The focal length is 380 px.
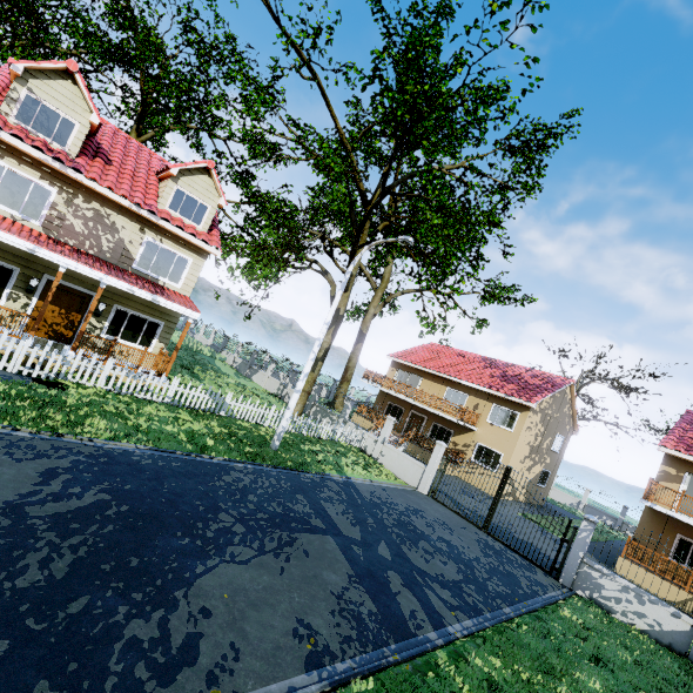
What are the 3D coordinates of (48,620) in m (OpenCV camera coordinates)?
(-3.31, 3.05, 4.11)

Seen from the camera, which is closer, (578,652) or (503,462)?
(578,652)

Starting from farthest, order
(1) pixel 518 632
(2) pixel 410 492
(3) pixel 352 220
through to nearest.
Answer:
(3) pixel 352 220 > (2) pixel 410 492 > (1) pixel 518 632

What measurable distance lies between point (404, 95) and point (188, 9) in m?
16.1

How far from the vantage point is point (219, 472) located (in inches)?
395

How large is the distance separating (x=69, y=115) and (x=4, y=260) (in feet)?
17.7

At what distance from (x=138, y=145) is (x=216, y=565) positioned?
725 inches

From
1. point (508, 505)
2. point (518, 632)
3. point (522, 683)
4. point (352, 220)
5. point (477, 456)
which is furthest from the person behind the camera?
point (477, 456)

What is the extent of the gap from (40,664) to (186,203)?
51.3 feet

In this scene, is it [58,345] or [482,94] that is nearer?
[482,94]

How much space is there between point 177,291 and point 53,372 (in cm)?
610

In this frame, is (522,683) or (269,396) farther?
(269,396)

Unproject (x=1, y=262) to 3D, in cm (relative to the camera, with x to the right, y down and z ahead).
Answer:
(-1157, -280, 1255)

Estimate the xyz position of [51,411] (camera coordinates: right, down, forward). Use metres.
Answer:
(-7.10, 1.58, 8.94)

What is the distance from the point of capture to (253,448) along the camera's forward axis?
12.9 meters

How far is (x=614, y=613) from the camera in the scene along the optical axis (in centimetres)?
1194

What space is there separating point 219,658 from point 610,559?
24.2 meters

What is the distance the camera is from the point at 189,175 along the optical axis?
614 inches

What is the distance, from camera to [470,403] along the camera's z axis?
28453mm

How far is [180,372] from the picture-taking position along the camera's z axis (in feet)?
65.3

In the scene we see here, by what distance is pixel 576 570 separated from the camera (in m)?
12.9

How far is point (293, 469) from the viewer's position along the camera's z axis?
42.2 feet

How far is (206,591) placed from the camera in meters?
5.55
